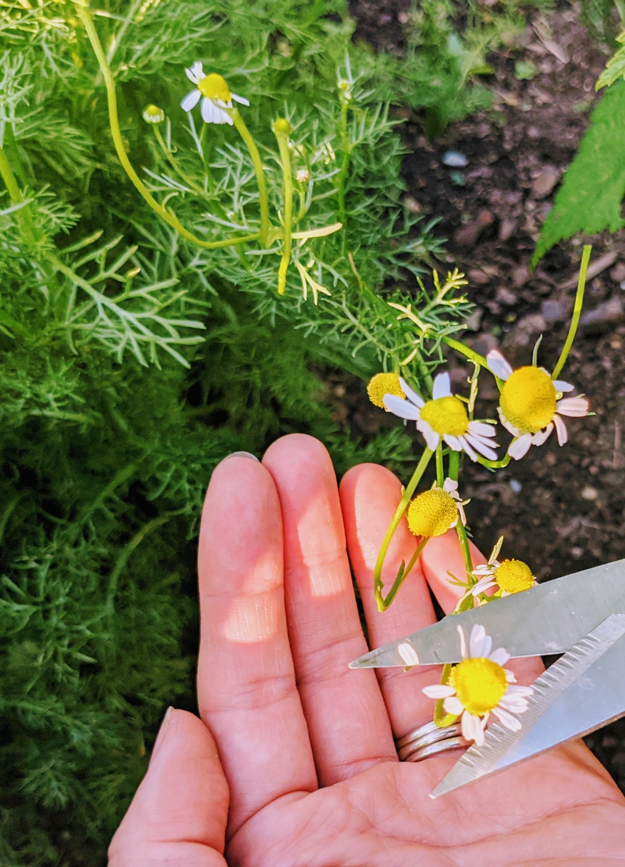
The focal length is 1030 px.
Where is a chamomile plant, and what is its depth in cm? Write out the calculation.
Position in the image: (444, 499)
Edges: (458, 277), (464, 735)
Size in the image = sqrt((464 - 458)**2 + (735 - 277)**2) = 458 px
Actual size ~ 8.6 cm
Distance from the camera = focal length * actual size / size in the image = 1030 * 8.6 / 458 = 19.3 cm
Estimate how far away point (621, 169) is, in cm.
22.2
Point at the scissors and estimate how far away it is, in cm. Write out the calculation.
Position in the image: (537, 633)
Edges: (433, 792), (622, 617)
Size in the image = sqrt((622 - 433)**2 + (792 - 617)**2) = 258 px
Actual size ~ 5.2 cm
Distance from the camera = focal length * actual size / size in the image = 1030 * 5.2 / 258 = 20.8 cm
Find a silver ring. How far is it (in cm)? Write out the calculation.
Position in the image: (429, 741)
Edges: (397, 749), (461, 732)
Size in the image = sqrt((461 - 397)**2 + (749 - 732)**2) = 66 px
Actual size ~ 1.5 cm
Distance from the camera = focal length * actual size / size in the image = 1030 * 1.5 / 66 = 23.4 cm
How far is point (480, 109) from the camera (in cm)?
30.7
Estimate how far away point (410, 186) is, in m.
0.30
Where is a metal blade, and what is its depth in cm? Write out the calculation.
Position in the image: (519, 620)
Edges: (349, 667), (622, 591)
Size in the image = sqrt((622 - 349)**2 + (667 - 591)**2) = 283 px
Actual size ~ 5.8 cm
Distance from the camera = focal length * actual size / size in the image = 1030 * 5.8 / 283 = 21.1 cm
